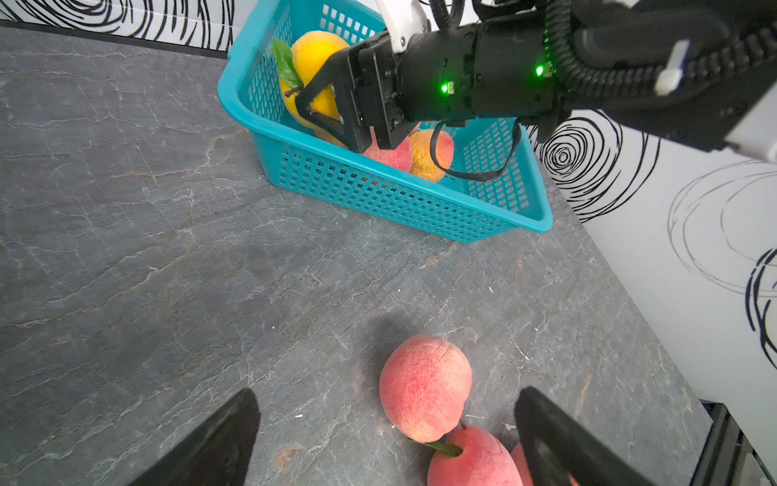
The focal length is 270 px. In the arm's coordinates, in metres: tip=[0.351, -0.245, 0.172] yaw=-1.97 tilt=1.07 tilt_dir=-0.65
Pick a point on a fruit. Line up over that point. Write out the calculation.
Fruit: at (425, 387)
Where the gripper would land: (303, 413)
Gap right in the image ≈ 0.077 m
Gap up in the image ≈ 0.015 m
Image right, in the arm's axes = (cos(yaw), sin(yaw)) = (cos(-1.97), sin(-1.97)) = (-0.389, -0.921)
Image up, in the arm's axes = (-sin(yaw), cos(yaw)) = (0.921, -0.389)
Move = gap right · image right + gap up · image up = 0.077 · (-0.389, -0.921) + 0.015 · (0.921, -0.389) = (-0.016, -0.077) m
Goal = tip + move = (0.351, -0.245) + (-0.016, -0.077) = (0.335, -0.322) m
Distance to move = √((-0.016)² + (-0.077)²) = 0.079 m
Already lined up (within 0.02 m)? 0.079 ≥ 0.02, so no
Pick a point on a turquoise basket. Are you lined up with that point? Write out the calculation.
Turquoise basket: at (381, 191)
Where the gripper would land: (303, 413)
Gap right in the image ≈ 0.039 m
Gap up in the image ≈ 0.183 m
Image right, in the arm's axes = (cos(yaw), sin(yaw)) = (cos(-1.97), sin(-1.97)) = (-0.389, -0.921)
Image up, in the arm's axes = (-sin(yaw), cos(yaw)) = (0.921, -0.389)
Move = gap right · image right + gap up · image up = 0.039 · (-0.389, -0.921) + 0.183 · (0.921, -0.389) = (0.153, -0.107) m
Goal = tip + move = (0.351, -0.245) + (0.153, -0.107) = (0.504, -0.352) m
Distance to move = √(0.153² + (-0.107)²) = 0.187 m
Lined up (within 0.02 m)? 0.187 ≥ 0.02, so no
